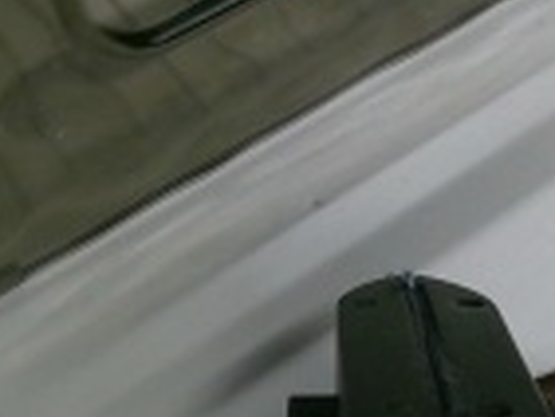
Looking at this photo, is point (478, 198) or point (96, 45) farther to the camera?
point (478, 198)

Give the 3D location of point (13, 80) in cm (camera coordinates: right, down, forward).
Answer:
(-2.8, -1.4, 9.7)

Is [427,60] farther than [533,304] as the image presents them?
Yes

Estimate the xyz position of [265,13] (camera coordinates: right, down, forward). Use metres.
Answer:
(-0.001, -0.025, 0.113)

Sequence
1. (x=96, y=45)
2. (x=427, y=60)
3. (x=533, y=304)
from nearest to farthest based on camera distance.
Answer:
(x=96, y=45) < (x=533, y=304) < (x=427, y=60)

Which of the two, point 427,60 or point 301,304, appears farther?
point 427,60

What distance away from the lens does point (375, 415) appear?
0.244 ft

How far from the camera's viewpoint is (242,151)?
0.134 m

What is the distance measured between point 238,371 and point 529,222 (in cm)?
4.9

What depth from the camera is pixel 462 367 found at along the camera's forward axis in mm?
81

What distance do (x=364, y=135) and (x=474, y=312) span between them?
0.051m

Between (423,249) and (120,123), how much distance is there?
0.047 m

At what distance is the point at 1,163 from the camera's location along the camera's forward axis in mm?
105

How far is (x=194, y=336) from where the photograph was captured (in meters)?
0.120

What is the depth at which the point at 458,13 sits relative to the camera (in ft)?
0.468

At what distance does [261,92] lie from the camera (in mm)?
125

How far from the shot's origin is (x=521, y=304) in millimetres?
120

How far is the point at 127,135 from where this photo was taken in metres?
0.115

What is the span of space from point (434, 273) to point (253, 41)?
4.1cm

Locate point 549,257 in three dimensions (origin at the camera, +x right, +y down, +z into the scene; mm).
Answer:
(40, 7, 124)

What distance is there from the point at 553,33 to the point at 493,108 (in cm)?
2.0

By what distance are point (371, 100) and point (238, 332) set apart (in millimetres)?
45

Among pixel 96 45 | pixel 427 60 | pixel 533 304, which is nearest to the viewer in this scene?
pixel 96 45
